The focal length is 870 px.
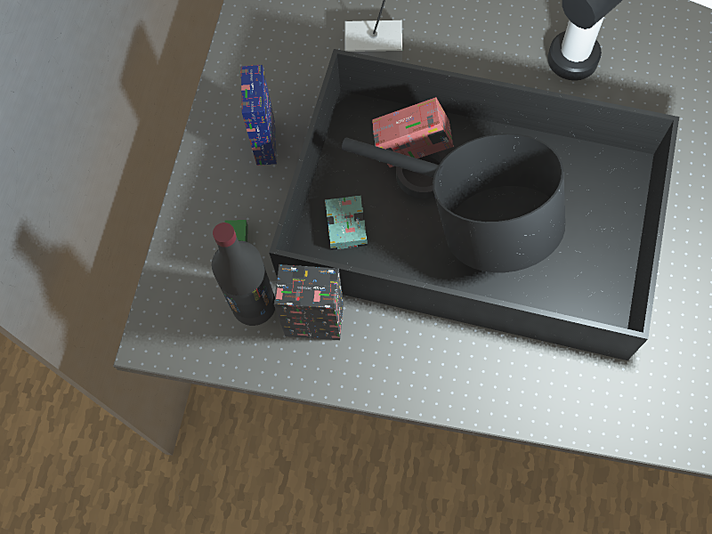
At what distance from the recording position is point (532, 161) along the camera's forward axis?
1415mm

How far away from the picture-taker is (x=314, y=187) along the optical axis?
1562 mm

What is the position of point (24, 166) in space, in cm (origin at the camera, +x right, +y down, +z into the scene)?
(-48.9, -14.8, 128.5)

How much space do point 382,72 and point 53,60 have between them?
1.816 feet

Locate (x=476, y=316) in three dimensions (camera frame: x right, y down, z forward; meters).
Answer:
(0.196, 0.080, 1.418)

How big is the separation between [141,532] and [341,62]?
1380 millimetres

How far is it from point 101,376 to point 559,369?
892 millimetres

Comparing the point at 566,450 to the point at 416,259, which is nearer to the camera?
the point at 566,450

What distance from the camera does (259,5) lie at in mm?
1719

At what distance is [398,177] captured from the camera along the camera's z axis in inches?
60.52

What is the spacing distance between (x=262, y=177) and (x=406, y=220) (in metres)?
0.272

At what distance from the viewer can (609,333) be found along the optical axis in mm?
1336

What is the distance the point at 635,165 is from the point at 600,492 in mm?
1055

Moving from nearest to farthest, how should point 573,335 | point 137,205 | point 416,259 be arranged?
point 573,335 < point 416,259 < point 137,205

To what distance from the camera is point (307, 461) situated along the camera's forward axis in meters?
2.321

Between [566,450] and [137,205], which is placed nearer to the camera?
[566,450]

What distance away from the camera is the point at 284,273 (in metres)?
1.329

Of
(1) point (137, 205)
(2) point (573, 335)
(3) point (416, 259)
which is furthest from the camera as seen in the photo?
(1) point (137, 205)

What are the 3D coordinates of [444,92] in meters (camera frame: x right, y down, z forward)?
(0.158, -0.312, 1.552)

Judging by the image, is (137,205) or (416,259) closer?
(416,259)

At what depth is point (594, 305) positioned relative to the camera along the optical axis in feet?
4.799

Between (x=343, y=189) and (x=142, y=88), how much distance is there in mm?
464

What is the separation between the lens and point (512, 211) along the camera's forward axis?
56.61 inches
